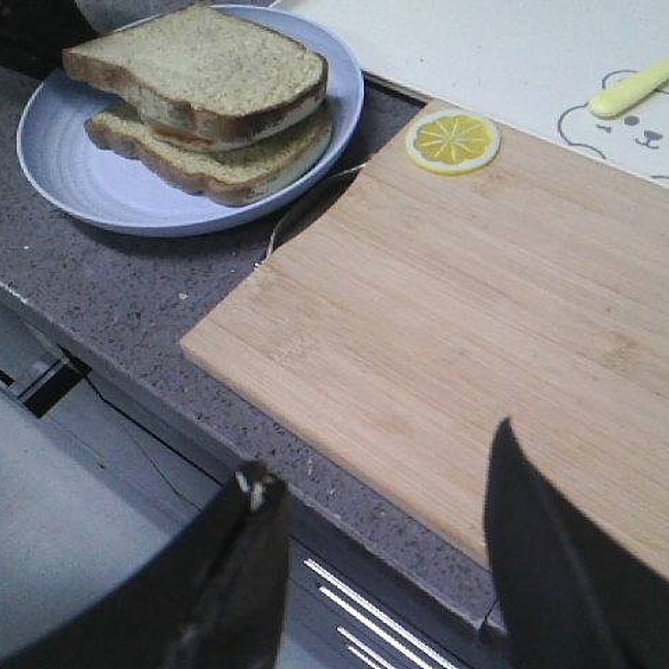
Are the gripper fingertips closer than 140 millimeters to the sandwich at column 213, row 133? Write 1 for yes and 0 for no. 0
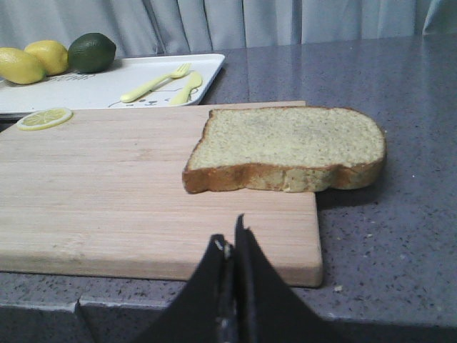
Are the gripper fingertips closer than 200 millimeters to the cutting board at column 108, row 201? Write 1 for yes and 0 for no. 1
